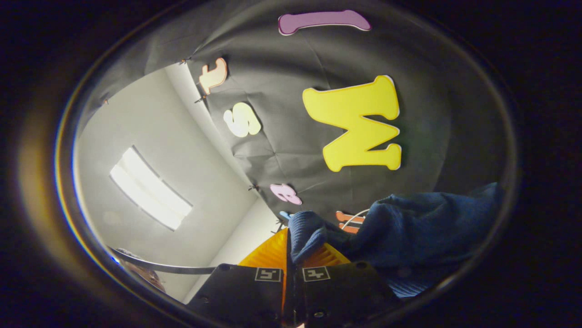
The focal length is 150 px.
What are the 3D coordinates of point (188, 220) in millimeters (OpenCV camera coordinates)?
(-1292, 742, 1367)

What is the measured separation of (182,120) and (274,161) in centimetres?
134.1

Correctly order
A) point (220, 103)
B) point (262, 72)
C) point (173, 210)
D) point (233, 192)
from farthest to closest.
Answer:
point (233, 192)
point (173, 210)
point (220, 103)
point (262, 72)

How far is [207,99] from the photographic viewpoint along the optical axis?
0.70m

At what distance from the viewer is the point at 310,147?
1.894 ft

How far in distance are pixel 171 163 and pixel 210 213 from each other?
906mm

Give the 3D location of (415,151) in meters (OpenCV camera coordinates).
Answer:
(0.390, -0.060, 0.338)

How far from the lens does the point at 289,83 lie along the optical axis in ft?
1.37

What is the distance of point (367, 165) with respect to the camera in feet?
1.58

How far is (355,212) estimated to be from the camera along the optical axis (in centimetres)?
65.8

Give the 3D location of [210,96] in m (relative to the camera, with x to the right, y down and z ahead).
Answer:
(-0.481, -0.474, 0.662)

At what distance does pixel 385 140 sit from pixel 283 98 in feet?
1.26

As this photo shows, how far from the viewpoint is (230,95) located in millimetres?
593

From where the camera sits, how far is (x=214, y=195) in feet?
5.60

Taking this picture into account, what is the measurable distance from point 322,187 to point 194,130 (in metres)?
1.57

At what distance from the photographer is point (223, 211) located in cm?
182.4

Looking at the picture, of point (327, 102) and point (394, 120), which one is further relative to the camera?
point (327, 102)

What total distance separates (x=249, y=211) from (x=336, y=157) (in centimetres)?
206.5

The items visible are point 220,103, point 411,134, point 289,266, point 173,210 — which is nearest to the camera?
point 289,266

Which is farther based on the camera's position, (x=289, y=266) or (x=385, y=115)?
(x=385, y=115)

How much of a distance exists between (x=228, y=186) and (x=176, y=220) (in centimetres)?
92.9

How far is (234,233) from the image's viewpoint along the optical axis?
195.9 cm

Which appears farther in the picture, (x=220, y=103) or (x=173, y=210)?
(x=173, y=210)
